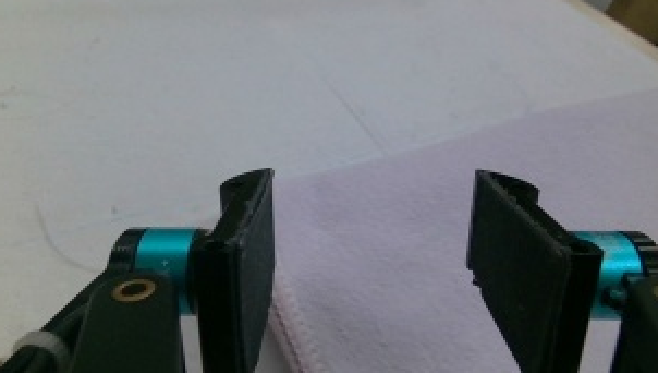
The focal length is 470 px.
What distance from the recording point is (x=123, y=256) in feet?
0.249

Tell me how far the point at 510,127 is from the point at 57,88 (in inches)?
9.06

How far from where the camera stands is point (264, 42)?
0.272 m

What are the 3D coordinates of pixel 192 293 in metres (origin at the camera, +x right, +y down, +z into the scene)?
(-0.022, 0.017, 0.075)

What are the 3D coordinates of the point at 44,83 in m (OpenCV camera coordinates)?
(-0.124, -0.045, 0.204)

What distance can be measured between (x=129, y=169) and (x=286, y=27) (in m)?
0.150

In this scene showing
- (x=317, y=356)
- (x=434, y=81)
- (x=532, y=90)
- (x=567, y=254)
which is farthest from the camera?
(x=532, y=90)

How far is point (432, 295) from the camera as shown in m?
0.172

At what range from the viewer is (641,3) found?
232.7 centimetres

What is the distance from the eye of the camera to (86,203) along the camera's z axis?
0.166m

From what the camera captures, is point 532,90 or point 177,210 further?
point 532,90

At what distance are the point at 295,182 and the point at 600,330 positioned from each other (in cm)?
13.4

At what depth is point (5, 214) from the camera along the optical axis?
6.15 inches

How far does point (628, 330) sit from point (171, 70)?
218 mm

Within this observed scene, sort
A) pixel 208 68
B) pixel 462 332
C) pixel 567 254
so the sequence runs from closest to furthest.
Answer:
pixel 567 254, pixel 462 332, pixel 208 68

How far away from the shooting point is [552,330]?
0.074 m

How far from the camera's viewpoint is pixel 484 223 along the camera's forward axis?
0.329 ft

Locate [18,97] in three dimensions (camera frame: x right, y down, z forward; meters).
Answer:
(-0.129, -0.037, 0.195)

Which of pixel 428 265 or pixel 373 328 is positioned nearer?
pixel 373 328

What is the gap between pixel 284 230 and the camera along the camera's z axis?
0.580ft

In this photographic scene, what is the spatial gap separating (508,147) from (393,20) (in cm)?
13.4

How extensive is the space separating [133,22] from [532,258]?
244 mm

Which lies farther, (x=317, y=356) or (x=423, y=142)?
(x=423, y=142)
